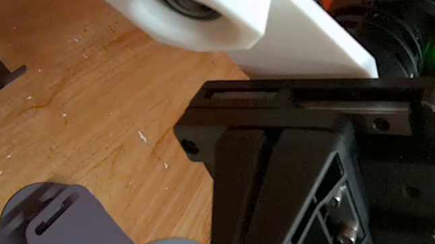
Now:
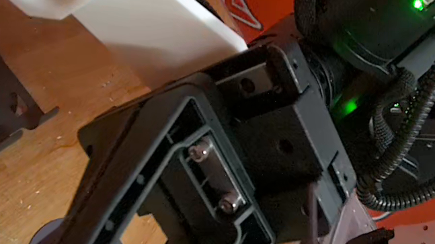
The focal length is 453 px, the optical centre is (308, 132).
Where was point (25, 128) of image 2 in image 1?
out of view
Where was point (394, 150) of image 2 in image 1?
moved
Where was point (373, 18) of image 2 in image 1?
moved
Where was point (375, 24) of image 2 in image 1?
moved
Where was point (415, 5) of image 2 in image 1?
moved
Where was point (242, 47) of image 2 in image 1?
moved
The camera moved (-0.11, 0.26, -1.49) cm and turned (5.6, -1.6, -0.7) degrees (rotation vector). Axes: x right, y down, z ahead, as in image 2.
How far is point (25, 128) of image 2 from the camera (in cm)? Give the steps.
In image 1: out of view, so can't triangulate
Estimated depth: about 32.1 cm
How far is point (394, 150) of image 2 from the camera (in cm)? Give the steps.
In image 1: it moved, so can't triangulate
Estimated depth: about 23.7 cm
